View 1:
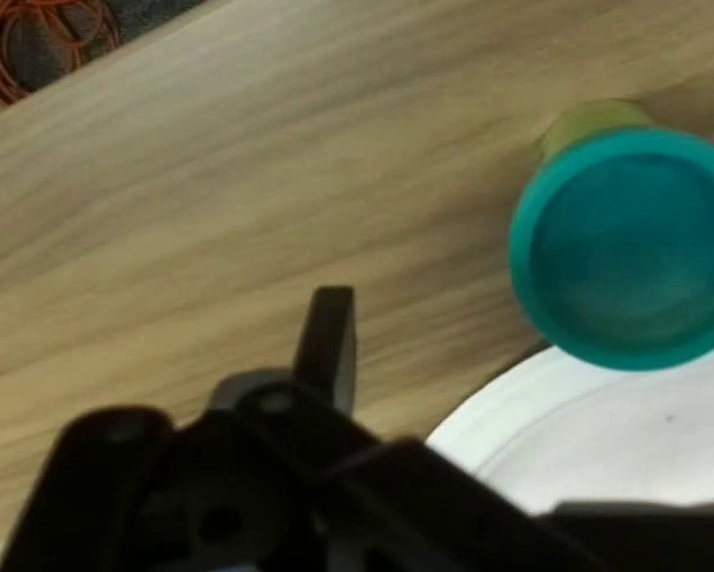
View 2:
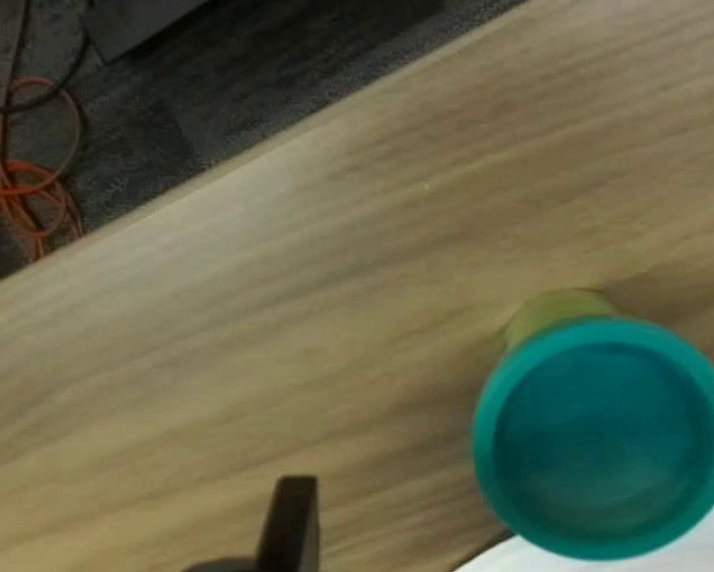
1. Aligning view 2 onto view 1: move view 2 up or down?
up
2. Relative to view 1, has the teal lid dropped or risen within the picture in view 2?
dropped
